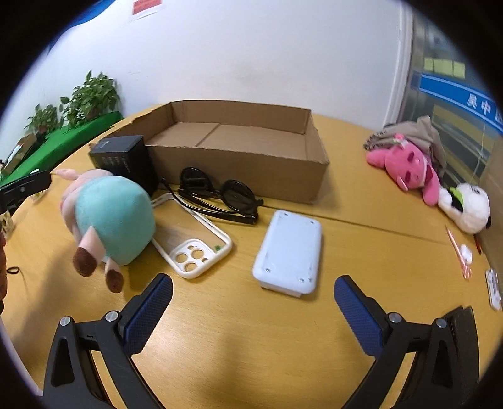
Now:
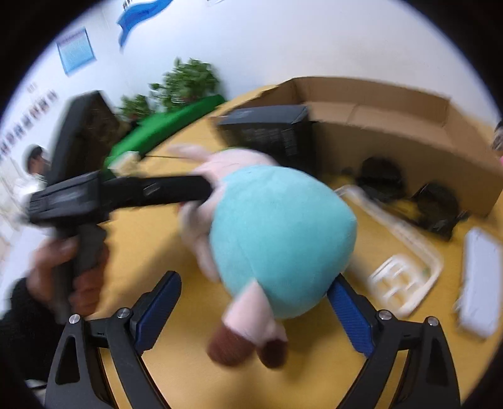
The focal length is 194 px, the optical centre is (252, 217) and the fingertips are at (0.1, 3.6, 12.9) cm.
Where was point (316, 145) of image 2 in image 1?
[153, 163]
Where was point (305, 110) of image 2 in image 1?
[139, 140]
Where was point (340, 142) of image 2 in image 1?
[166, 159]
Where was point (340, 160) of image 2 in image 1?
[168, 173]
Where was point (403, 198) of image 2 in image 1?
[211, 195]
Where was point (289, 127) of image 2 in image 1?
[125, 154]
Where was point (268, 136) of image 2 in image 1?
[115, 161]
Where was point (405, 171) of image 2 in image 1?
[212, 173]
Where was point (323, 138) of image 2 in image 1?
[156, 158]
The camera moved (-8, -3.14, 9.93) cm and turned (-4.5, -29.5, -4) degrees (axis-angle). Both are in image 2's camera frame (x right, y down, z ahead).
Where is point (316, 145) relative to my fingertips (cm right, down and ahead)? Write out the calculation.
Match in image 1: (153, 163)
Lens distortion: too large to triangulate
Depth by eye ≈ 22.2 cm
Right of the camera ≈ 8.1 cm
Down from the camera ≈ -9.0 cm
Offset = (right, down, depth) - fingertips = (8.1, -9.0, 22.2) - (0.1, 3.6, 12.9) = (8.0, -12.6, 9.3) cm
Would the fingertips close on that exact spot? no
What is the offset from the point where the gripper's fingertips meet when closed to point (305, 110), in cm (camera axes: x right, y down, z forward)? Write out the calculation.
Match in image 1: (139, 140)
Lens distortion: too large to triangulate
Depth by eye ≈ 17.9 cm
Right of the camera ≈ 5.7 cm
Down from the camera ≈ -11.4 cm
Offset = (right, down, depth) - fingertips = (5.7, -11.4, 17.9) - (0.1, 3.6, 12.9) = (5.6, -15.0, 5.0) cm
Would the fingertips close on that exact spot? no
